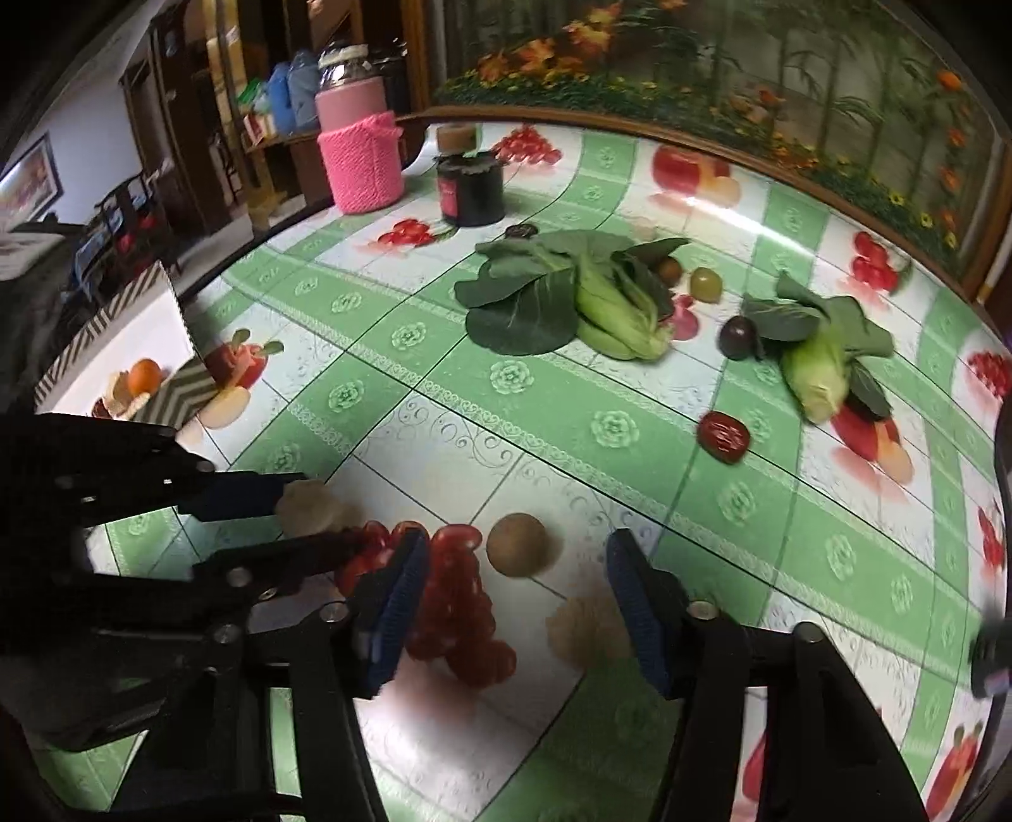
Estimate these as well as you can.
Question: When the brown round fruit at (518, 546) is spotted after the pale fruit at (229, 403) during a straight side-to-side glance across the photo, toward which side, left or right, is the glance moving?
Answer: Right

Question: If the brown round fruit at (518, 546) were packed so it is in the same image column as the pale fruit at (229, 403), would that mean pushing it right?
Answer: No

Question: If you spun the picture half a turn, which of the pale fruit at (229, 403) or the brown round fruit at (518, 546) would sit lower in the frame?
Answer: The pale fruit

